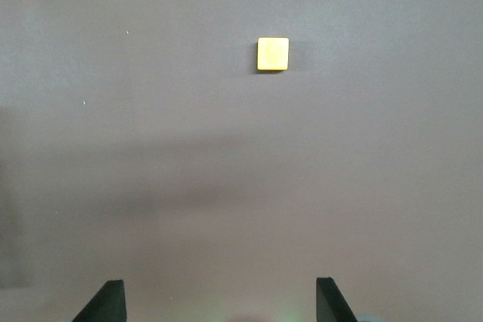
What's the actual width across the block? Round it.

About 5 cm.

